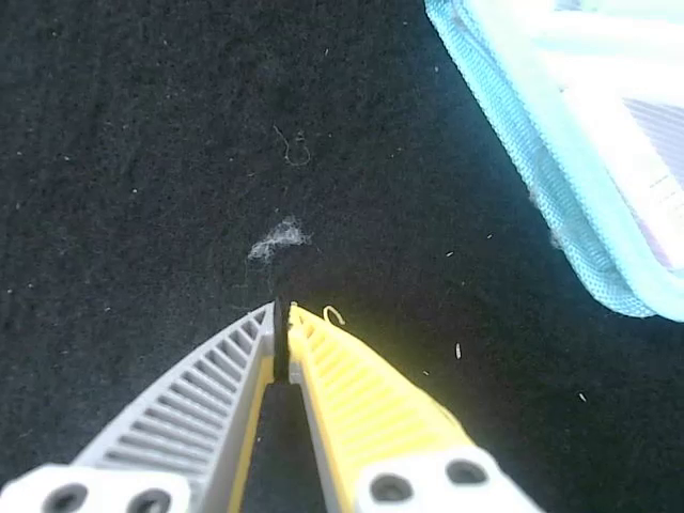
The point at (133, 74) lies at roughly 18.7 centimetres from the camera.
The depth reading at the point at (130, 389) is 17.1 centimetres.
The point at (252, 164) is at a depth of 18.4 centimetres.
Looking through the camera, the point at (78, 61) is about 18.7 centimetres away.
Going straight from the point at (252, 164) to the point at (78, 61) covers 7.8 centimetres.
